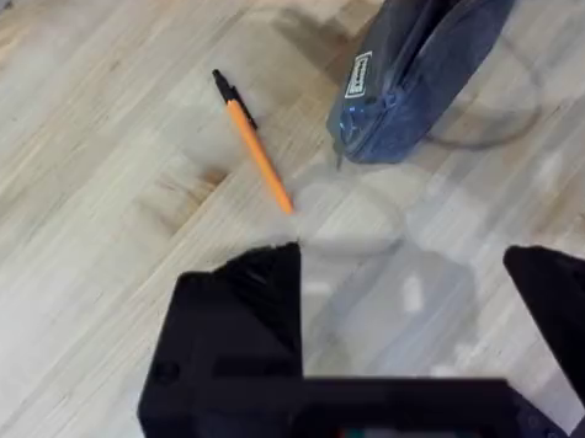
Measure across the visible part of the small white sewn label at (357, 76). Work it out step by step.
Actual size ≈ 3.7 cm
Endpoints: (354, 98), (361, 54)
Size in pixels = √((361 - 354)² + (98 - 54)²) = 45 px
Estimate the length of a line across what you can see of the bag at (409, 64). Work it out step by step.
Actual size ≈ 8.3 cm
Endpoints: (365, 40), (458, 91)
Size in pixels = √((458 - 365)² + (91 - 40)²) = 106 px
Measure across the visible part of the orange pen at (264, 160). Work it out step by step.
Actual size ≈ 14.5 cm
Endpoints: (216, 70), (292, 212)
Size in pixels = √((292 - 216)² + (212 - 70)²) = 161 px
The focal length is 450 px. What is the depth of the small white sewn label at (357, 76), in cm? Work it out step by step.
Depth = focal length × actual size / size in pixels = 450 × 3.7 / 45 = 37.0 cm
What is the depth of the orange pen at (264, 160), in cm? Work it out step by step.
Depth = focal length × actual size / size in pixels = 450 × 14.5 / 161 = 40.5 cm
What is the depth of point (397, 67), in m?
0.31
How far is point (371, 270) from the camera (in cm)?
38.5
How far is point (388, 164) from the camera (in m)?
0.40
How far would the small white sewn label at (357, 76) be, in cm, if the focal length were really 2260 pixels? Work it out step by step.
Depth = focal length × actual size / size in pixels = 2260 × 3.7 / 45 = 185.8 cm
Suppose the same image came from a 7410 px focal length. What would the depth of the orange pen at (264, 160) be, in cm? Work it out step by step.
Depth = focal length × actual size / size in pixels = 7410 × 14.5 / 161 = 667.4 cm
